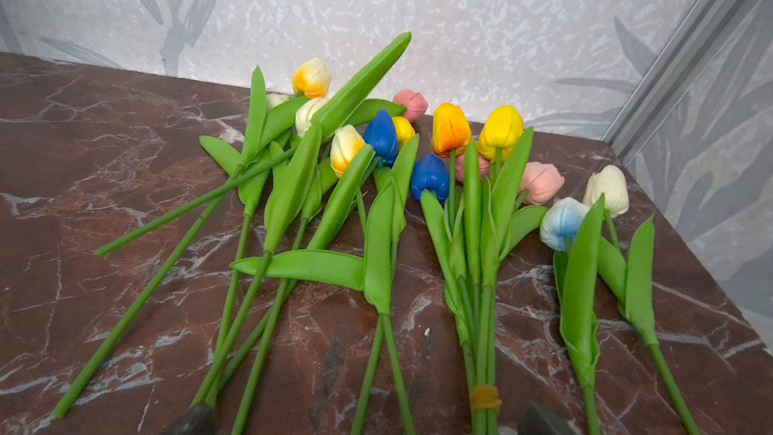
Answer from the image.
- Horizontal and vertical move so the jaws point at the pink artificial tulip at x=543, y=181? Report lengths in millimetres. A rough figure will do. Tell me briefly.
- The move is 160 mm right and 8 mm up.
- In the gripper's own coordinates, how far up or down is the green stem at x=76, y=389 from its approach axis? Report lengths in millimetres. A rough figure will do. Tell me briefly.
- Move the gripper 44 mm down.
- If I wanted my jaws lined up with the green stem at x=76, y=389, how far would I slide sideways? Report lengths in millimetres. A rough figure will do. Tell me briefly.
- Roughly 142 mm left for the green stem at x=76, y=389.
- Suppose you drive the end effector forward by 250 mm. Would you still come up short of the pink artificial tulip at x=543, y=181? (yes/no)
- no
